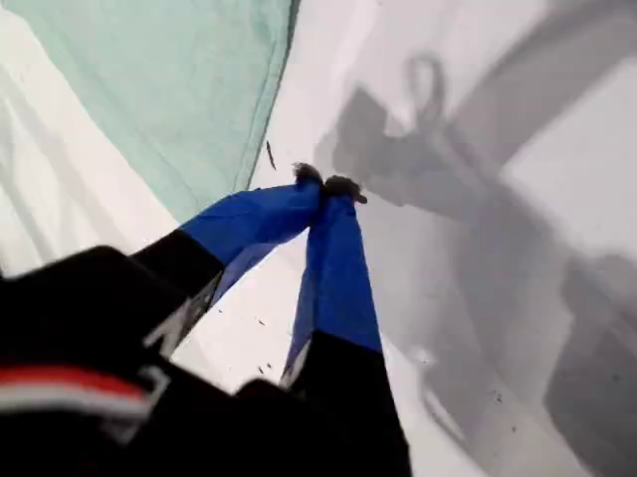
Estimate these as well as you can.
In three-dimensional space, how far apart are pixel (517, 94) and pixel (49, 104)?
A: 36.9 centimetres
B: 7.0 centimetres
C: 12.2 centimetres
D: 21.2 centimetres
Answer: A: 36.9 centimetres
If you measured straight from pixel (530, 189) to pixel (186, 130) with a ruler, what would you get?
A: 82.9 centimetres
B: 17.4 centimetres
C: 49.3 centimetres
D: 29.3 centimetres
Answer: B: 17.4 centimetres
At what distance from the camera does pixel (530, 189) appear?
A: 13.9 centimetres
B: 50.8 centimetres
C: 21.4 centimetres
D: 32.9 centimetres
Answer: A: 13.9 centimetres
Can you tell me whether pixel (557, 95) or pixel (193, 159) is closer to the camera?
A: pixel (193, 159)
B: pixel (557, 95)
Answer: B: pixel (557, 95)
Does the camera see pixel (49, 104) at a greater distance than pixel (287, 137)?
A: Yes
B: No
Answer: A: Yes
